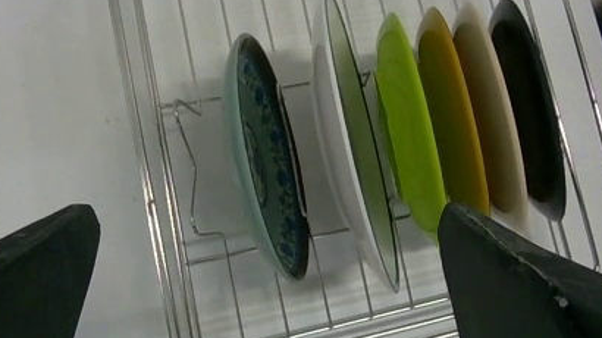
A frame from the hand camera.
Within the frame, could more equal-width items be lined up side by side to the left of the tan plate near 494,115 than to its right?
yes

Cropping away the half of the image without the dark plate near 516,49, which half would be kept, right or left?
right

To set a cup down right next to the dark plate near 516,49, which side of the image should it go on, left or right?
right

